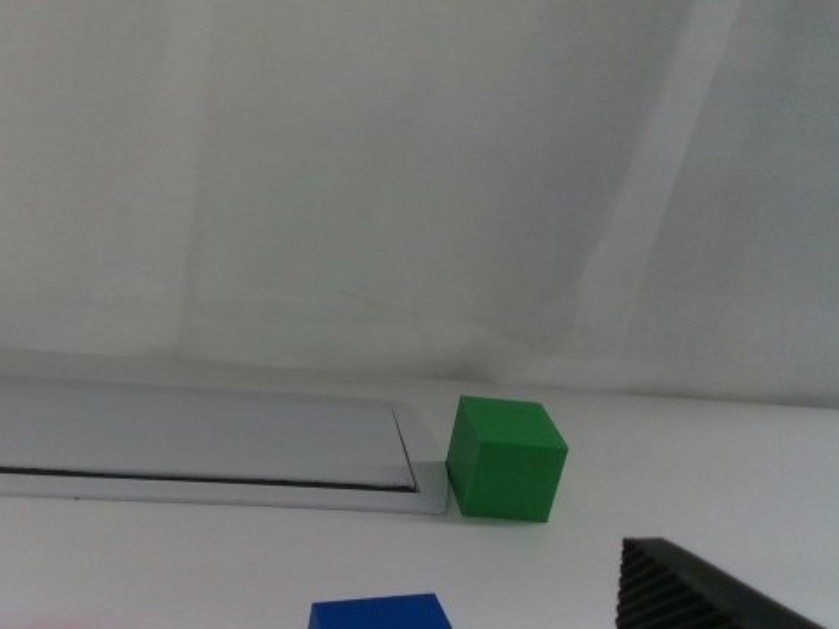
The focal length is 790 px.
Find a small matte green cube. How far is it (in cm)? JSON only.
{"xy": [507, 458], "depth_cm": 42.6}
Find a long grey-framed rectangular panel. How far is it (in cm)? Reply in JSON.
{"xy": [128, 444], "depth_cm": 45.6}
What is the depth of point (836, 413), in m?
0.604
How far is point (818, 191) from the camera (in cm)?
57.1
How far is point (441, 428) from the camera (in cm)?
51.8
